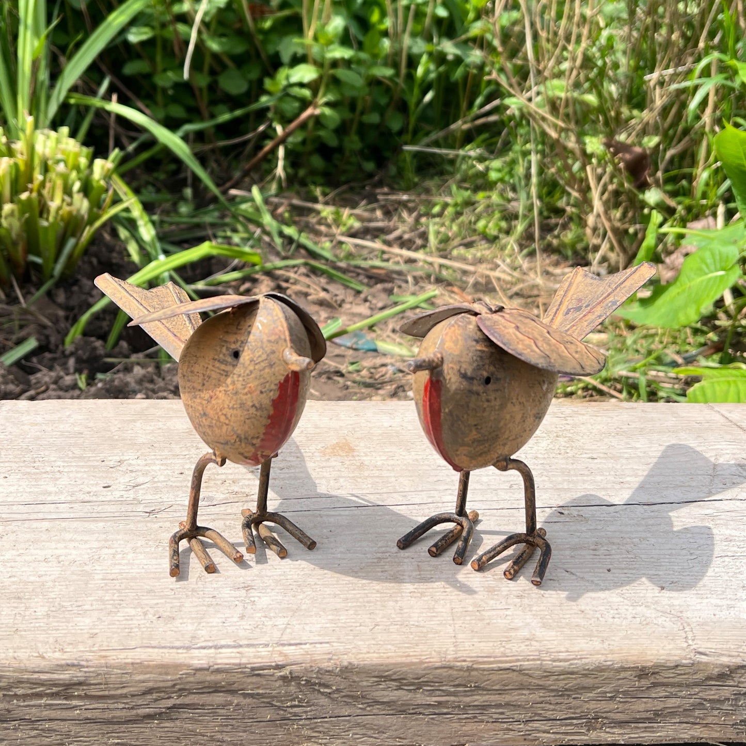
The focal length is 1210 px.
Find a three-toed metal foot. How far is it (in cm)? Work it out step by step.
Location: (199, 530)
Edges: (204, 454), (204, 569)
Apparent size = 569 - 454 = 115 px
Physical size ≈ 4.3 cm
Distance from the camera = focal length · physical size / apparent size = 1210 · 4.3 / 115 = 45.2 cm
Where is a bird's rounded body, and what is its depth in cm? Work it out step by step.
Location: (245, 380)
Edges: (234, 462), (260, 298)
Apparent size = √((260 - 234)² + (462 - 298)²) = 166 px
Physical size ≈ 5.7 cm
Distance from the camera = focal length · physical size / apparent size = 1210 · 5.7 / 166 = 41.5 cm
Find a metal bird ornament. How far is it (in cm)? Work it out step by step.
Location: (504, 392)
Edges: (432, 556), (576, 269)
Apparent size = √((576 - 432)² + (556 - 269)²) = 321 px
Physical size ≈ 11.2 cm
Distance from the camera = focal length · physical size / apparent size = 1210 · 11.2 / 321 = 42.2 cm
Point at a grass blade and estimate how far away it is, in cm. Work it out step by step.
Location: (162, 269)
Edges: (65, 338), (254, 251)
Apparent size = √((254 - 65)² + (338 - 251)²) = 208 px
Physical size ≈ 11.3 cm
Distance from the camera = focal length · physical size / apparent size = 1210 · 11.3 / 208 = 65.7 cm
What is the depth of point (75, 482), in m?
0.494
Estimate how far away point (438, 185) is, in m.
0.915
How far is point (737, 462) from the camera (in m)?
0.525
